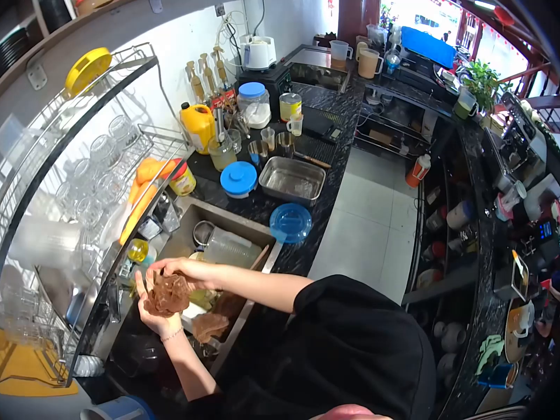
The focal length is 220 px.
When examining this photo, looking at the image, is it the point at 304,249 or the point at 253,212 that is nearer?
the point at 304,249

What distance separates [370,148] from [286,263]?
182.4 centimetres

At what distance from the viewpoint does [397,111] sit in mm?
1608

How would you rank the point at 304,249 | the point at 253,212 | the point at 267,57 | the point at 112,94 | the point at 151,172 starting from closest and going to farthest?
the point at 112,94
the point at 151,172
the point at 304,249
the point at 253,212
the point at 267,57

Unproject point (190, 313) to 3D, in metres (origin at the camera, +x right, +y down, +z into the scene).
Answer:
(-0.328, 0.388, 0.680)

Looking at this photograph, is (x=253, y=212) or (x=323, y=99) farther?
(x=323, y=99)

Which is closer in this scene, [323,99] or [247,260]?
[247,260]

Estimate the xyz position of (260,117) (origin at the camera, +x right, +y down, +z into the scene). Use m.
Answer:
(-0.082, -0.428, 0.924)

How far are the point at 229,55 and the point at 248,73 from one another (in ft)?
0.512

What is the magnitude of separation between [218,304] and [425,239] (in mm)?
1673

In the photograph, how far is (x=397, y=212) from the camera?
1.717m

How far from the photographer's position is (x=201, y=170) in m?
0.855

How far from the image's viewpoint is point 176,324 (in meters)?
0.344

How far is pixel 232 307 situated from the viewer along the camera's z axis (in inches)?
25.86

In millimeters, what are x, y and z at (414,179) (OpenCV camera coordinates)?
(1392, -315, 1880)

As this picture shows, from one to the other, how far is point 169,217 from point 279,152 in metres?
0.499

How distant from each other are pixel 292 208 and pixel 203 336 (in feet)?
1.608

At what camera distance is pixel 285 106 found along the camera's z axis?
3.005ft

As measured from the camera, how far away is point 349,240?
5.373 feet

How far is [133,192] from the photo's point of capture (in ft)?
1.443

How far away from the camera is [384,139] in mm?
1742

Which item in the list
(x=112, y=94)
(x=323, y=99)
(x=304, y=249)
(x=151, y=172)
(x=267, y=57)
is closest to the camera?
(x=112, y=94)

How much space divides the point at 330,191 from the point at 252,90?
53.7 cm
